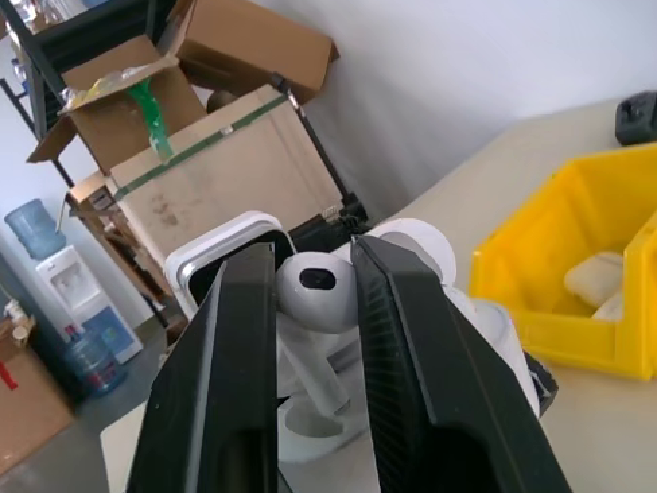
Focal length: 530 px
closer: the surface at [431, 333] or the surface at [186, 301] = the surface at [431, 333]
closer: the surface at [284, 163] or the earbuds @ [314, 287] = the earbuds @ [314, 287]
closer: the surface at [170, 108] or the surface at [443, 315] = the surface at [443, 315]
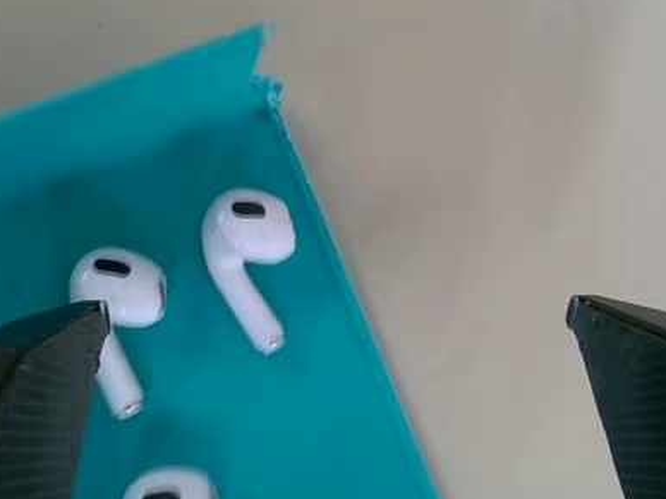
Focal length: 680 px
closer: the surface at [387, 156] or the surface at [47, 484] = the surface at [47, 484]
closer: the surface at [378, 314] or the surface at [641, 333] = the surface at [641, 333]
